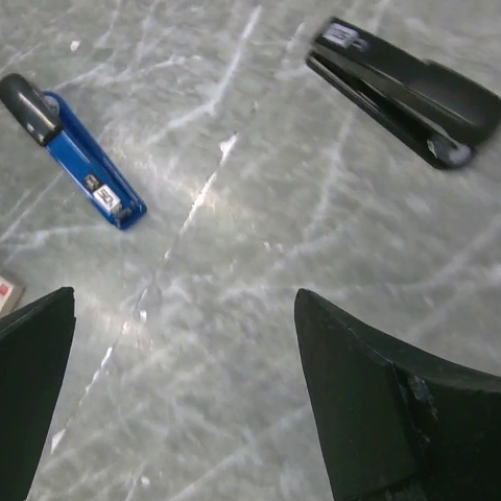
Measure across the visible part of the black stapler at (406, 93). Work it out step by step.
Physical span ≈ 14.2 cm
Edges: (316, 35), (483, 142)
Span in pixels = √((483 - 316)² + (142 - 35)²) = 198 px
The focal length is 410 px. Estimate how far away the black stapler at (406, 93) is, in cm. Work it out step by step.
Depth = focal length · physical span / span in pixels = 410 · 14.2 / 198 = 29.4 cm
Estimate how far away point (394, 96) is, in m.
0.29
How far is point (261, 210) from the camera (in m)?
0.34
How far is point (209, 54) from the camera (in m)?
0.36
